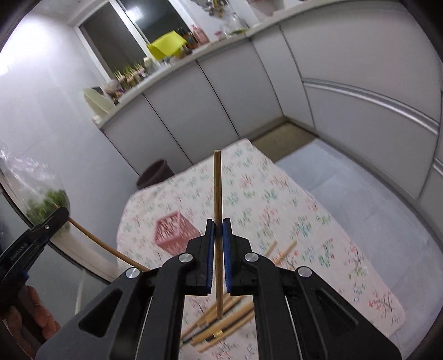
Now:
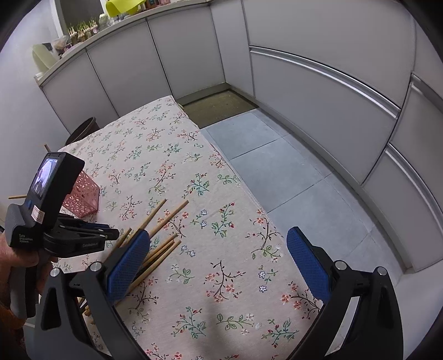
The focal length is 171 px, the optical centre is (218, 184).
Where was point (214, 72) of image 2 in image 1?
[271, 106]
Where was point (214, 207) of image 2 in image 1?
[318, 244]
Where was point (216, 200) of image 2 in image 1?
[318, 238]
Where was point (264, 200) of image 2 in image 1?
hidden
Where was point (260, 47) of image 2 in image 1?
[312, 79]
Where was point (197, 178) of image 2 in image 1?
[300, 221]
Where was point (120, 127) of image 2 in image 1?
[204, 172]
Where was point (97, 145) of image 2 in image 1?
[183, 190]
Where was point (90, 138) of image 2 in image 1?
[171, 182]
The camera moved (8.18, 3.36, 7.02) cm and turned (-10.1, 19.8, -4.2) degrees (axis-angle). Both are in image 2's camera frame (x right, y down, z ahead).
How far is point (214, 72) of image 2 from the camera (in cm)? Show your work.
Same point in image 1: (271, 106)
Lens distortion: too large to triangulate
Depth ≈ 102.1 cm
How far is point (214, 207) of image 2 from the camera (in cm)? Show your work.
Same point in image 1: (318, 244)
Lens distortion: too large to triangulate
Depth ≈ 25.8 cm
